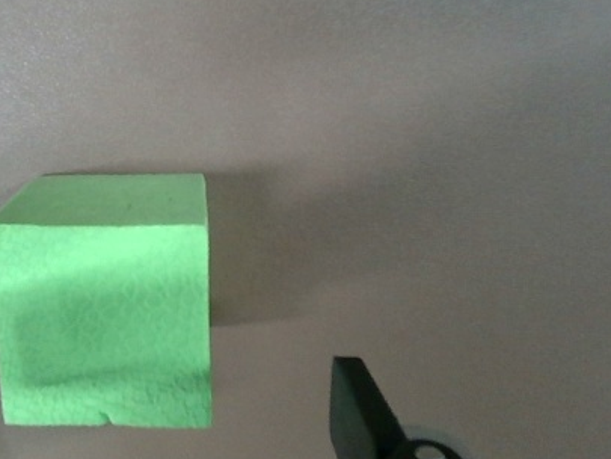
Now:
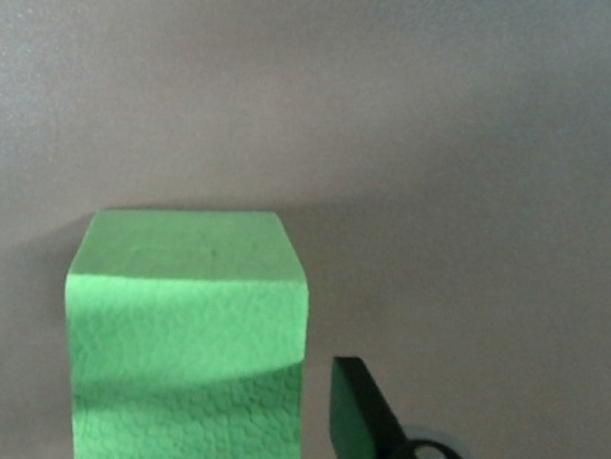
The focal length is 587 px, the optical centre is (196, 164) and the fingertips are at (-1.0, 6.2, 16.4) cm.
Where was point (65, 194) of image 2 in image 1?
[5, 162]
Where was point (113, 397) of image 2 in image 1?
[33, 340]
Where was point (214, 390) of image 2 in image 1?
[128, 330]
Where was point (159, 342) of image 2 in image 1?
[72, 285]
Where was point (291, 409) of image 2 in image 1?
[201, 348]
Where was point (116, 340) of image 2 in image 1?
[32, 284]
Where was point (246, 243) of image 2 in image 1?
[163, 198]
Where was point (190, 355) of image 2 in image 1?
[102, 297]
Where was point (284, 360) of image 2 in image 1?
[189, 299]
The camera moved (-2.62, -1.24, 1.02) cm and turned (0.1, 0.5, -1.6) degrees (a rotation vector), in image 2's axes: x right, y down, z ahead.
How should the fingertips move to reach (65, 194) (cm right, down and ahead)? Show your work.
Same point in image 1: (5, 162)
Lens distortion: small
Corrected for the turn = (5, 162) rotated by (-0.1, -0.5, 1.6) degrees = (-1, 158)
Shift in x = -1 - 65 = -66 px
Pixels from centre = -1 - 196 = -197 px
Depth = (focal length * move right - pixels from centre * move ahead) / shift = (587 * (-2.62) - (-197) * 1.02) / (-66) = (-1537.94 - (-200.94)) / (-66) = -1337 / (-66) = 20.3 cm
Right of the camera = (x - centre x) * depth / focal length = (65 - 196) * 20.3 / 587 = -4.5 cm
Down from the camera = (y - centre y) * depth / focal length = (194 - 164) * 20.3 / 587 = 1.0 cm
Offset = (right, down, depth) - fingertips = (-4.5, 1.0, 20.3) - (-1.0, 6.2, 16.4) = (-3.5, -5.2, 3.9) cm
Between the fingers? no
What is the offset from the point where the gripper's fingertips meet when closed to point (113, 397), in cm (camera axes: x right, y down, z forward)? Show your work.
Same point in image 1: (33, 340)
Lens distortion: small
Corrected for the turn = (33, 340) rotated by (-0.1, -0.5, 1.6) degrees = (22, 337)
Shift in x = 22 - 113 = -91 px
Pixels from centre = 22 - 196 = -174 px
Depth = (focal length * move right - pixels from centre * move ahead) / shift = (587 * (-2.62) - (-174) * 1.02) / (-91) = (-1537.94 - (-177.48)) / (-91) = -1360.46 / (-91) = 15.0 cm
Right of the camera = (x - centre x) * depth / focal length = (113 - 196) * 15.0 / 587 = -2.1 cm
Down from the camera = (y - centre y) * depth / focal length = (397 - 164) * 15.0 / 587 = 6.0 cm
Offset = (right, down, depth) - fingertips = (-2.1, 6.0, 15.0) - (-1.0, 6.2, 16.4) = (-1.1, -0.2, -1.4) cm
Between the fingers? yes
